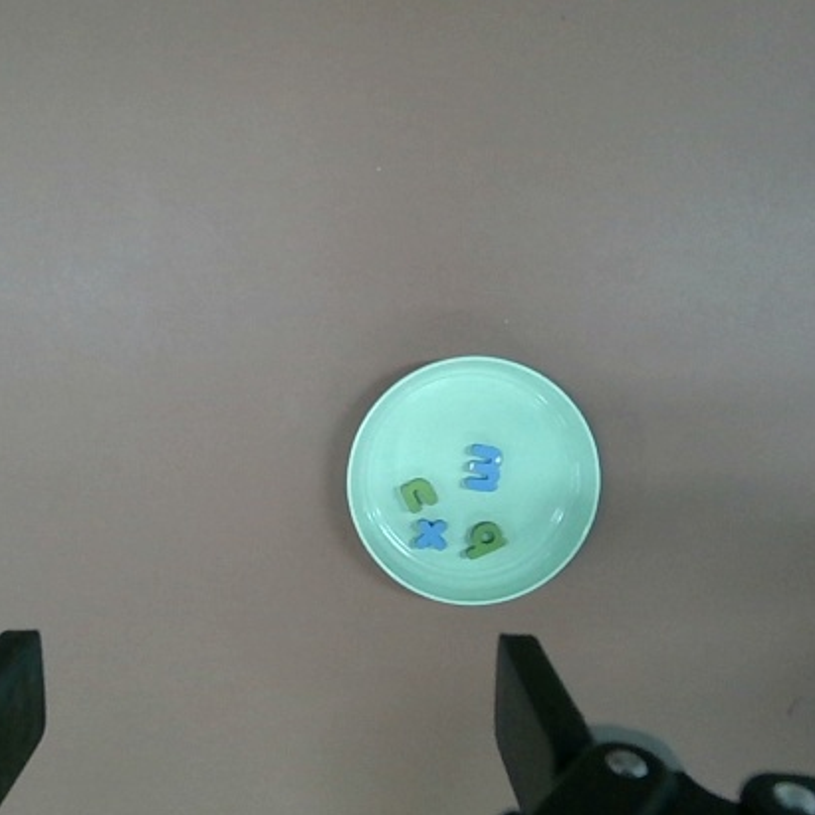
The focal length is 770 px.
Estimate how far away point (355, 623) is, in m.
0.645
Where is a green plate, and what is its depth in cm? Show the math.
Location: (550, 417)
Edge pixels: (384, 392), (562, 570)
Size in pixels = √((562 − 384)² + (570 − 392)²) = 252 px
Real size ≈ 20.2 cm
Distance from the camera = focal length × real size / size in pixels = 770 × 20.2 / 252 = 61.7 cm
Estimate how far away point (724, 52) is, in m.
0.607
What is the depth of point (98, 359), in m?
0.631
